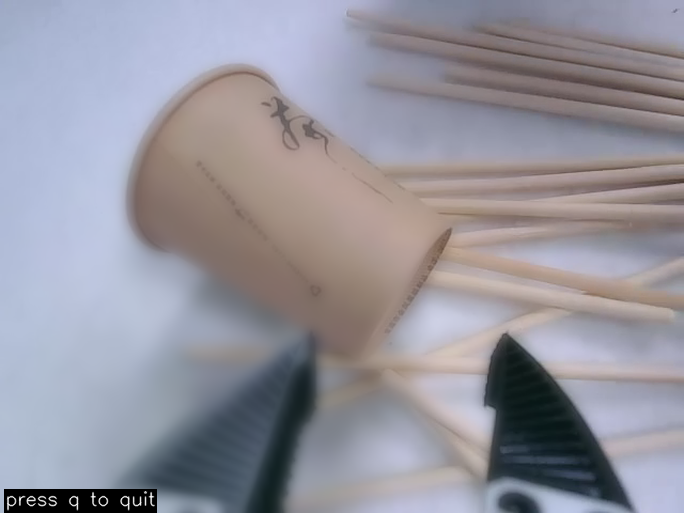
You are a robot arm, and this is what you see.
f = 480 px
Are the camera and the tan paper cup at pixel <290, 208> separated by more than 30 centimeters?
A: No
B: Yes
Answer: A: No
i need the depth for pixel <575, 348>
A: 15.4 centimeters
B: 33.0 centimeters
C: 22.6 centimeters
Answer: A: 15.4 centimeters
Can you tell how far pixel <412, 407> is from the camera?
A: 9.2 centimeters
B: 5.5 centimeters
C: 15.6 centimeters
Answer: C: 15.6 centimeters
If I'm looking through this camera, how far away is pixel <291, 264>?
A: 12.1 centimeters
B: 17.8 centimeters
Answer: A: 12.1 centimeters
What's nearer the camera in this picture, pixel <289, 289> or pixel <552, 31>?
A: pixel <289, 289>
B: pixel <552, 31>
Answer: A: pixel <289, 289>
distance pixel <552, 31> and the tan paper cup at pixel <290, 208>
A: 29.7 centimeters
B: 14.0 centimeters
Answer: B: 14.0 centimeters
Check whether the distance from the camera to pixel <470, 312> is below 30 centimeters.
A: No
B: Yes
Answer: B: Yes
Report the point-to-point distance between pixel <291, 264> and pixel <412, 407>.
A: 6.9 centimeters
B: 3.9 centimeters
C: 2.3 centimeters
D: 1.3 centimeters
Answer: A: 6.9 centimeters
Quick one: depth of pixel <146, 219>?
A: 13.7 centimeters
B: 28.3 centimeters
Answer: A: 13.7 centimeters
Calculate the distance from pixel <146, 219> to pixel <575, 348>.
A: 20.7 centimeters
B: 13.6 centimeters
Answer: B: 13.6 centimeters
